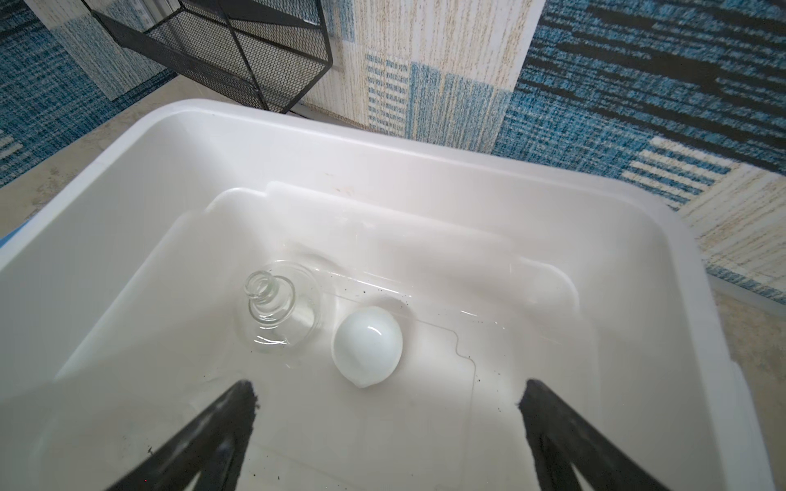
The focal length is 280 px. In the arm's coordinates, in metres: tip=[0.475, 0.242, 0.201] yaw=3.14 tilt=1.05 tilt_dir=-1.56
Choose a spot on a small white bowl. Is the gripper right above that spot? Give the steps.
Small white bowl: pixel (367, 338)
Where the gripper would land: (390, 423)
Gap right in the picture ≈ -0.022 m
Gap up in the picture ≈ 0.067 m
Picture right, in the arm's axes = (cos(yaw), sin(yaw)) = (cos(3.14), sin(3.14)) = (-1.000, 0.002)
Picture up, in the arm's axes = (-sin(yaw), cos(yaw)) = (-0.002, -1.000)
Move = gap right × picture right + gap up × picture up = -0.022 × (-1.000, 0.002) + 0.067 × (-0.002, -1.000) = (0.022, -0.067) m
New position = tip + move = (0.475, 0.242) + (0.022, -0.067) = (0.497, 0.175) m
Distance to move = √(0.022² + (-0.067)²) = 0.071 m
Lined up (within 0.02 m)? 0.071 ≥ 0.02, so no
